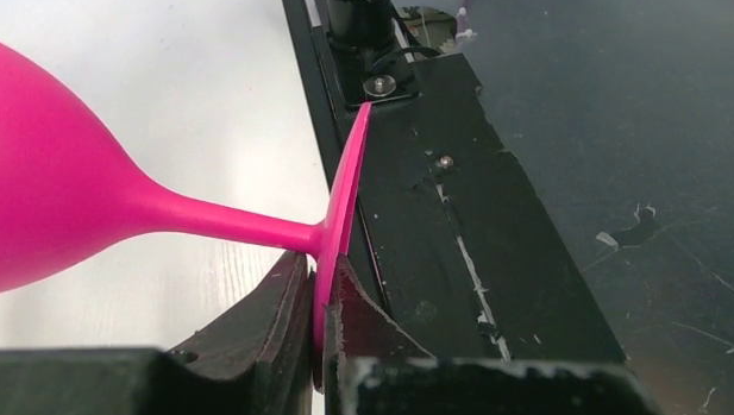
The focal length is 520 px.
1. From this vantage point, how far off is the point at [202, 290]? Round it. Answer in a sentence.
The image puts the point at [202, 290] at a depth of 0.37 m.
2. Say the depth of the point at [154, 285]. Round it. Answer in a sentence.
Along the camera's viewing axis, the point at [154, 285] is 0.37 m out.
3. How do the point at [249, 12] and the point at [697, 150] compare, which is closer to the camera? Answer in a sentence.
Between the point at [249, 12] and the point at [697, 150], the one more in the foreground is the point at [697, 150].
